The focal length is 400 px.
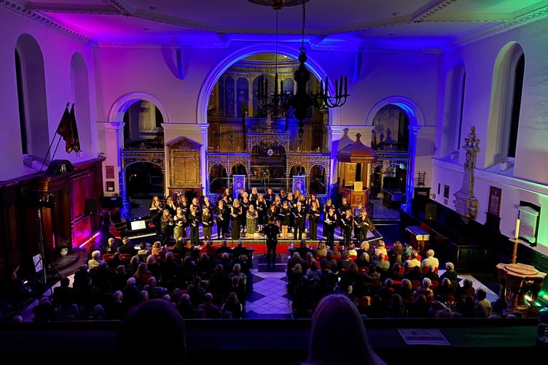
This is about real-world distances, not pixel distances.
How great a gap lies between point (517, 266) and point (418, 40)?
32.4ft

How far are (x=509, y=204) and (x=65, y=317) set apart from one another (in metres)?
11.7

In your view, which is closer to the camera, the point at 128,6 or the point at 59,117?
the point at 128,6

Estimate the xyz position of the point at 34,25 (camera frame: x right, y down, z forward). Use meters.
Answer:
(-6.84, -4.47, 11.48)

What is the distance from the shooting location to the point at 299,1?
31.7 ft

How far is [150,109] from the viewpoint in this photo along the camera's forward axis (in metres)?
22.9

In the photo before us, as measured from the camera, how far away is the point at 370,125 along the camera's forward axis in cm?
1748

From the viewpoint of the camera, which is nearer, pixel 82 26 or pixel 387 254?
pixel 387 254

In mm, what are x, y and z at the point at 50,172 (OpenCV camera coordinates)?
(-6351, -280, 11414)

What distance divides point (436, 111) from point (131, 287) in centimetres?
1496

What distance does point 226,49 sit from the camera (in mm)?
16766

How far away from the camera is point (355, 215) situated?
13.8 m

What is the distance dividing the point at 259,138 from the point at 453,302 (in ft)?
41.3

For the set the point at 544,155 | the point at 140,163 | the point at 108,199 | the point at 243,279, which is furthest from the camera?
the point at 140,163

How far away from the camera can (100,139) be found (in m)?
16.8

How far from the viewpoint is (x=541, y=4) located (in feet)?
33.4

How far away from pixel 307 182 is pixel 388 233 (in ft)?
13.3

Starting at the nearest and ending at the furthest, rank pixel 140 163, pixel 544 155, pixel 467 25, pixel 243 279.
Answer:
pixel 243 279 → pixel 544 155 → pixel 467 25 → pixel 140 163

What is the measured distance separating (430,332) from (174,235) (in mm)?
12105

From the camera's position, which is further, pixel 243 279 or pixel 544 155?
pixel 544 155

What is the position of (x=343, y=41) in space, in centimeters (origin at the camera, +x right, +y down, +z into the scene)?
(281, -569, 1619)

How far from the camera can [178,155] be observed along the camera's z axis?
17.0m

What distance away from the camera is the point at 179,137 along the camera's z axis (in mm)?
16922
